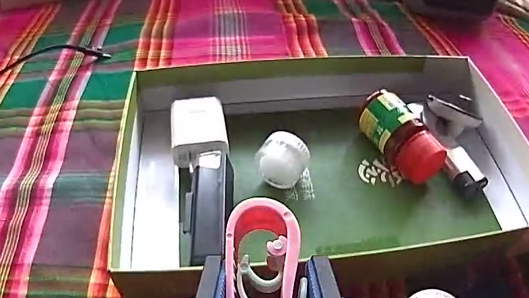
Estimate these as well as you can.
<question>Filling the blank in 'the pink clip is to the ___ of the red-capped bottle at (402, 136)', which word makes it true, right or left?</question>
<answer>Left</answer>
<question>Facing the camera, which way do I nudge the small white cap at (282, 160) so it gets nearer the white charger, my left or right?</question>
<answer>Right</answer>
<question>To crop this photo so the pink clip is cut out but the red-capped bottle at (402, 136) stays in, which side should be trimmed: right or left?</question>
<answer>Left</answer>
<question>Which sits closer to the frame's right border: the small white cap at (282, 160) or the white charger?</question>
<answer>The small white cap</answer>
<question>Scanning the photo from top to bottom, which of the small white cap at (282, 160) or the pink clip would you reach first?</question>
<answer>The small white cap</answer>
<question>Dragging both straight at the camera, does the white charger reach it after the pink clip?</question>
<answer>Yes</answer>
